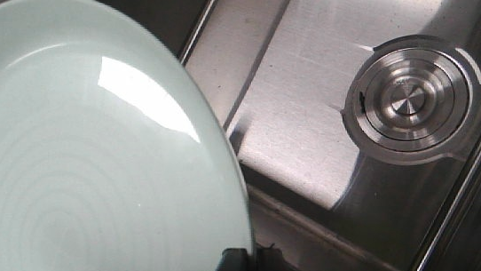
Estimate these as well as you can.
Which is nearer in depth, the drain or the plate? It's the plate.
Quick check: width of the drain? My estimate is 11.8 cm.
Compute the norm of the vector from the plate at (108, 204) to the drain at (412, 95). Around 37.6 cm.
